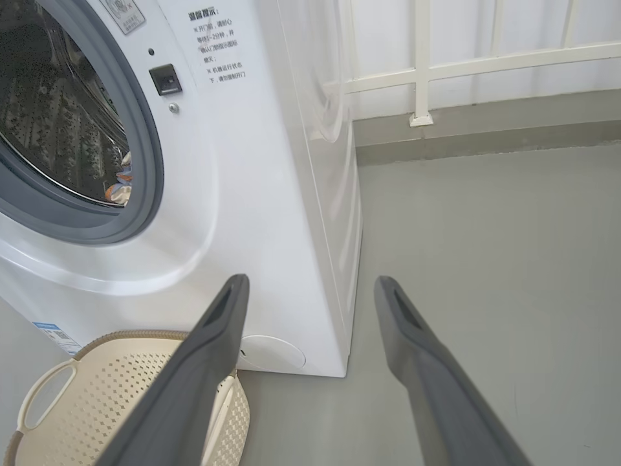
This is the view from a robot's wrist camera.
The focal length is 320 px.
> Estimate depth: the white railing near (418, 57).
83.7 cm.
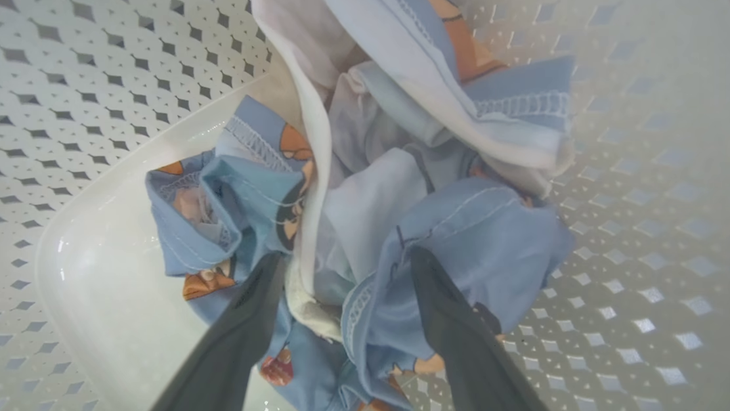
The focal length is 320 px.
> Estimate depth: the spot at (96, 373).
17.5 cm.
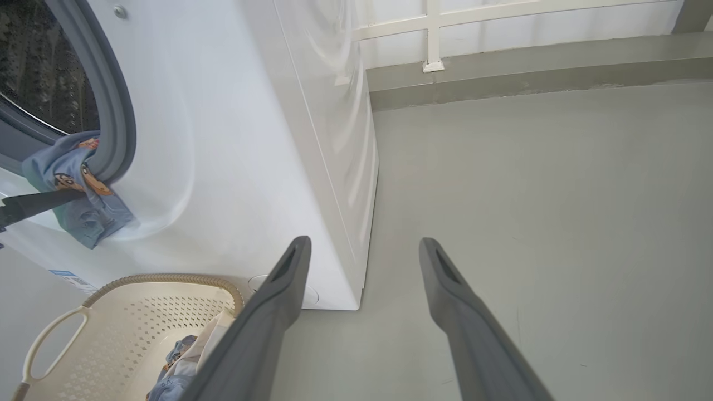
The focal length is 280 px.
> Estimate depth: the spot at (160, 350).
47.6 cm.
